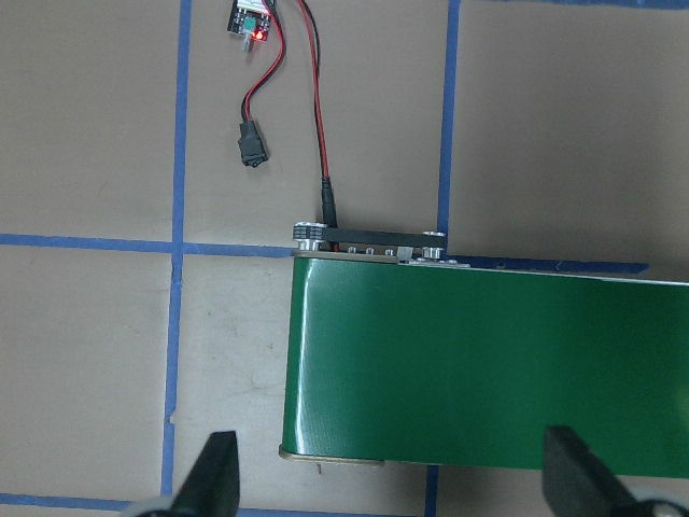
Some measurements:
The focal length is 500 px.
What is the distance between the camera and the point at x=87, y=42? Measure in cm. Round it. Answer: 45 centimeters
distance camera the point at x=36, y=63
Measure in cm. Round it. Answer: 45 centimeters
Is the point at x=29, y=281 more remote from the camera than the point at x=470, y=386? Answer: Yep
how far away is the point at x=191, y=228 from the camera in this shot
Measure in cm. Round it. Answer: 45 centimeters
Quick one: depth of the point at x=47, y=326? Measure in cm. Round it. Answer: 45 centimeters
